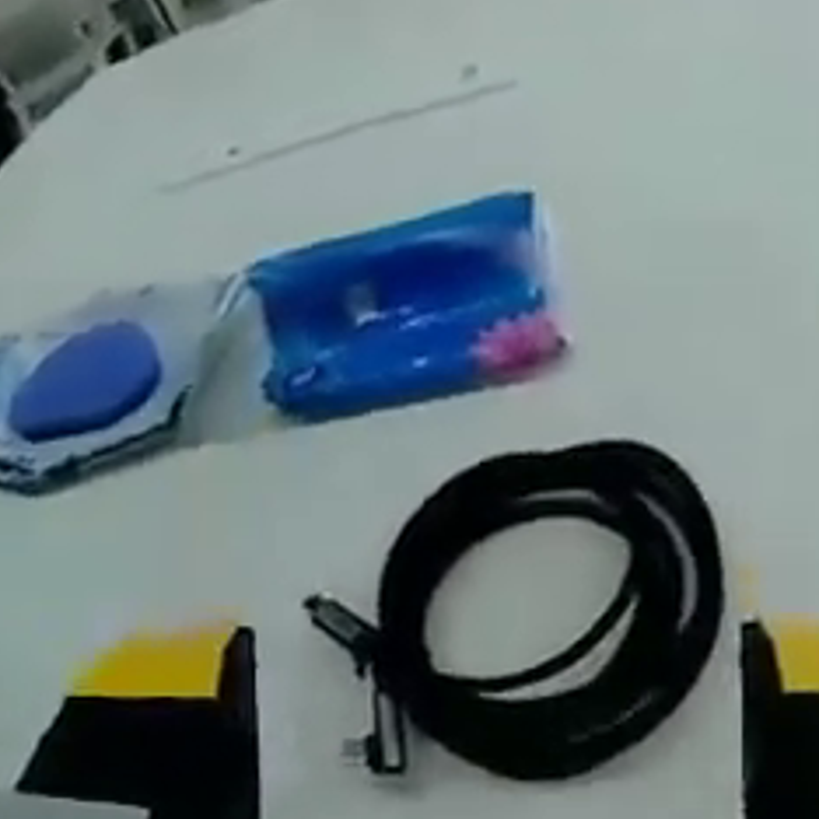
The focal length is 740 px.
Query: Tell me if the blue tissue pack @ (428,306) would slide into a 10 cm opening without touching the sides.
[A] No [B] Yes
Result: [B] Yes
